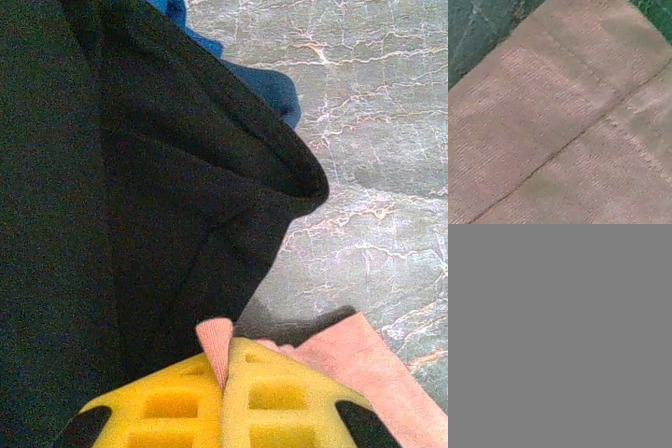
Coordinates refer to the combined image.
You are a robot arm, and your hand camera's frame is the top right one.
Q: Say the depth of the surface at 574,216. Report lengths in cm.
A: Around 12.8 cm.
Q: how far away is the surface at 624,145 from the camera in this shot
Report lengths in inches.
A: 4.8 in from the camera.
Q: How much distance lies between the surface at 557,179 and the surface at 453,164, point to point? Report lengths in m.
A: Roughly 0.028 m in a straight line.
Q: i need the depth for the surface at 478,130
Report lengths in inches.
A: It's roughly 4.6 in from the lens.
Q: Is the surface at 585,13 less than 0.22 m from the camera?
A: yep
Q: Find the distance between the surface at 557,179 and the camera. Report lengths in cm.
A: The depth is 12.4 cm.
